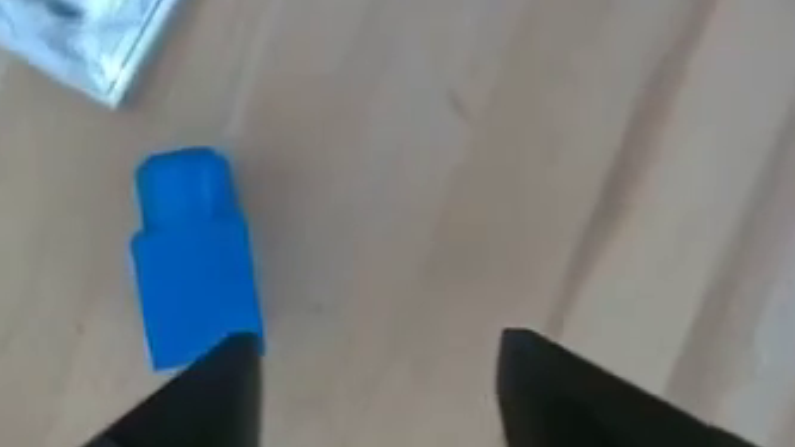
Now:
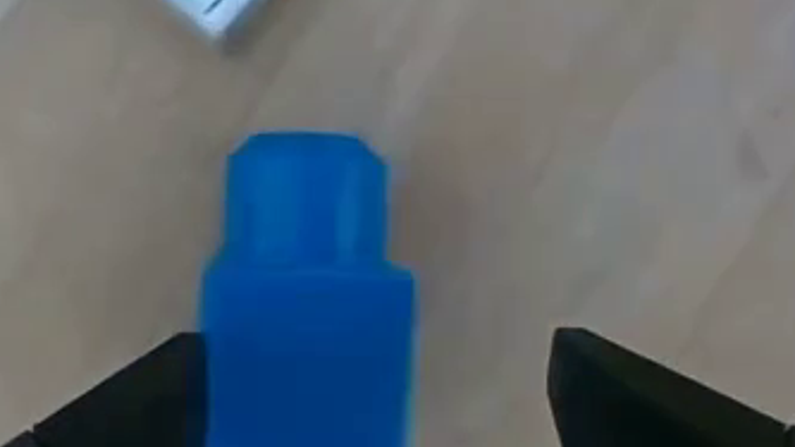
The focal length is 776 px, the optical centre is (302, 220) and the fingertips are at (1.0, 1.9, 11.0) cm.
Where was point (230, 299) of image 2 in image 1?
[144, 250]
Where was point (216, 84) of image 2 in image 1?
[122, 130]
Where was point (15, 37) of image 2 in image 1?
out of view
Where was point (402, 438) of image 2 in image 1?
[249, 298]
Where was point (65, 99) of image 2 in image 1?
[37, 156]
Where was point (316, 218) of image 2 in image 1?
[190, 197]
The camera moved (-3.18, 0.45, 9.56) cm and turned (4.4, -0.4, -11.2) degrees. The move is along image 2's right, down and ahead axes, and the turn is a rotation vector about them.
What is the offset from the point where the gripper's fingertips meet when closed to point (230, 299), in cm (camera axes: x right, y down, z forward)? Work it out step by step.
Same point in image 1: (144, 250)
Lens distortion: small
With the camera's turn undone = (144, 250) rotated by (-4.4, 0.4, 11.2) degrees = (140, 279)
Parallax in x = 140 − 230 = -90 px
Pixels from centre = 140 − 302 = -162 px
Depth = (focal length × move right − pixels from centre × move ahead) ÷ parallax = (776 × (-3.18) − (-162) × 9.56) ÷ (-90) = (-2467.68 − (-1548.72)) ÷ (-90) = -918.96 ÷ (-90) = 10.2 cm
Right of the camera = (x − centre x) × depth ÷ focal length = (230 − 302) × 10.2 ÷ 776 = -0.9 cm
Down from the camera = (y − centre y) × depth ÷ focal length = (299 − 220) × 10.2 ÷ 776 = 1.0 cm
Offset = (right, down, depth) − fingertips = (-0.9, 1.0, 10.2) − (1.0, 1.9, 11.0) = (-1.9, -0.9, -0.8) cm
Is that point where the fingertips would close? maybe
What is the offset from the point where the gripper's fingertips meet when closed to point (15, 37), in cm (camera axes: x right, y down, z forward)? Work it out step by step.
Same point in image 1: out of view, so can't triangulate
Depth by eye ≈ 13.7 cm
Right of the camera = (x − centre x) × depth ÷ focal length = (15 − 302) × 13.7 ÷ 776 = -5.1 cm
Down from the camera = (y − centre y) × depth ÷ focal length = (37 − 220) × 13.7 ÷ 776 = -3.2 cm
Offset = (right, down, depth) − fingertips = (-5.1, -3.2, 13.7) − (1.0, 1.9, 11.0) = (-6.1, -5.1, 2.7) cm
Is that point where the fingertips would close? no
